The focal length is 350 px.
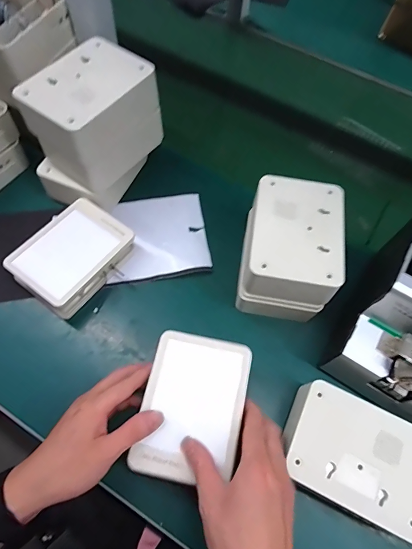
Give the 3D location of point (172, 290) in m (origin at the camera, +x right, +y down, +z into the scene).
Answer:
(-0.045, 0.021, 0.477)

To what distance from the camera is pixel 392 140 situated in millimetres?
673

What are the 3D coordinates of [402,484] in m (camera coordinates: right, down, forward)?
(0.190, 0.204, 0.340)

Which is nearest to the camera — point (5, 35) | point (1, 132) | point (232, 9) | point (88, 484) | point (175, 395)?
point (88, 484)

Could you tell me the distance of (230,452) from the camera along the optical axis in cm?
34.3

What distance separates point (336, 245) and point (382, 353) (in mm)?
125

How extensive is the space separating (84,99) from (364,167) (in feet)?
1.56

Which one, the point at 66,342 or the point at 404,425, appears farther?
the point at 66,342

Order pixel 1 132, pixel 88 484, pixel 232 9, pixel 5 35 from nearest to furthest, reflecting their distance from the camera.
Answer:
pixel 88 484
pixel 5 35
pixel 1 132
pixel 232 9

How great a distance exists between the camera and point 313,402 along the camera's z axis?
373 millimetres

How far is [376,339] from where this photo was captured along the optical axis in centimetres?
37.7

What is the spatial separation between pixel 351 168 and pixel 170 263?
377mm

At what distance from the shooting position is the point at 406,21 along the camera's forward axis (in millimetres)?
731

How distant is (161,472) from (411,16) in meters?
0.95

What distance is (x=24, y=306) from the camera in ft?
1.49

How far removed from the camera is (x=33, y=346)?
1.439ft

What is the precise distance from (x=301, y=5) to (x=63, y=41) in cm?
65.0

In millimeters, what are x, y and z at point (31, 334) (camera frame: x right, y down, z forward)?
(-220, 75, 444)

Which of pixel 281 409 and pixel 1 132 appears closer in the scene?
pixel 281 409

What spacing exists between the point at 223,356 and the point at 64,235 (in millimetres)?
267

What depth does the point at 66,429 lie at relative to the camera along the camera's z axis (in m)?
0.32

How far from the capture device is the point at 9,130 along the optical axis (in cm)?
49.4

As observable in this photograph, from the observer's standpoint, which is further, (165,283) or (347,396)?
(165,283)
